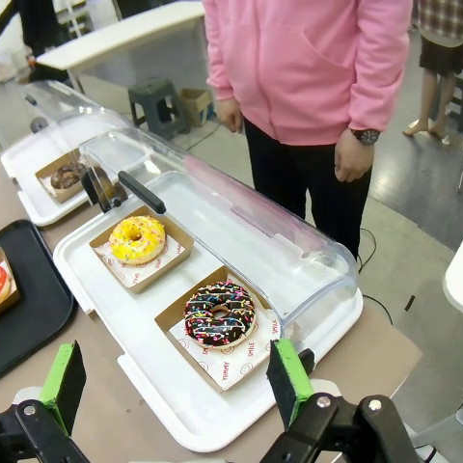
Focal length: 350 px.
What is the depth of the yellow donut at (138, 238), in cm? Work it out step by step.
True size ≈ 9.5 cm
Opposite edges: (109, 240), (165, 240)
Size in pixels = 165 - 109 = 56 px
Depth = focal length · true size / size in pixels = 350 · 9.5 / 56 = 59.4 cm
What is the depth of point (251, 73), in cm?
71.3
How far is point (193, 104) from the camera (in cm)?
261.5
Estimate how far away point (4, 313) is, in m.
0.561
